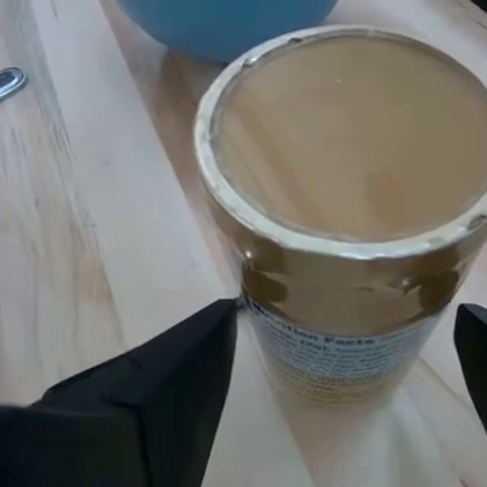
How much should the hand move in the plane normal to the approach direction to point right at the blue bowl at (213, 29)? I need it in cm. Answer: Left 5.7 cm, up 7.9 cm
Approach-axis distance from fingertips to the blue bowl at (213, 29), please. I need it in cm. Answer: ~14.1 cm
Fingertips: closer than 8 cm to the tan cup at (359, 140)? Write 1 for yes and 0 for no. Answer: 1
